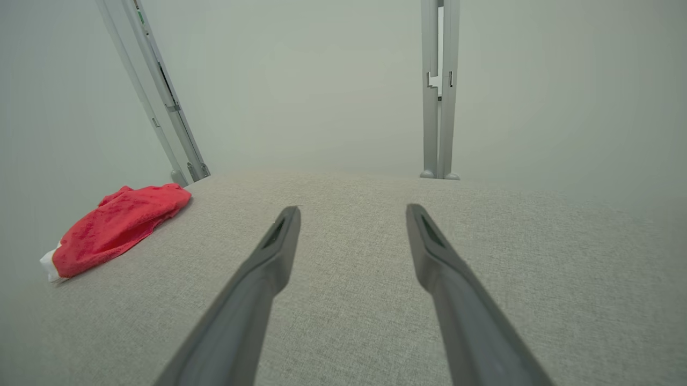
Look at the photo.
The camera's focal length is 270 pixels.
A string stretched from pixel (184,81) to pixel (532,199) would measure 47.7 in.
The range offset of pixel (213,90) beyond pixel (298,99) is 5.5 in.
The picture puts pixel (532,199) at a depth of 13.8 in.
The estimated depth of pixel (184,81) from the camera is 41.0 in.
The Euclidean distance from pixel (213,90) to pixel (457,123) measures 34.2 in.
